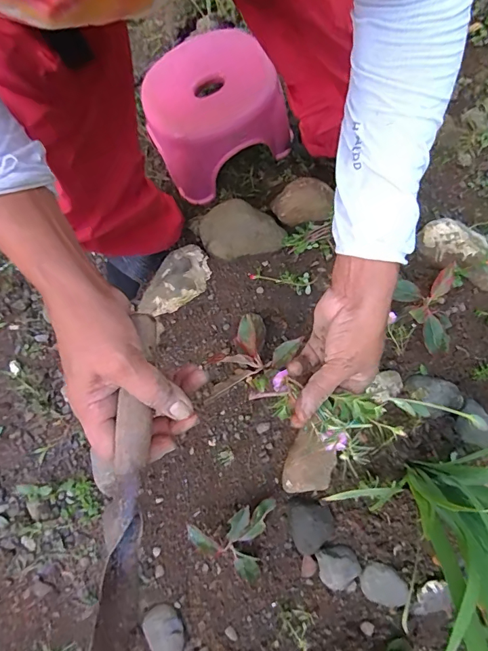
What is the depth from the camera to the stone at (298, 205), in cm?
89.9
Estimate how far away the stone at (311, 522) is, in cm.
75.0
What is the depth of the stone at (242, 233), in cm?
88.8
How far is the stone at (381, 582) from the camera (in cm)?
73.7
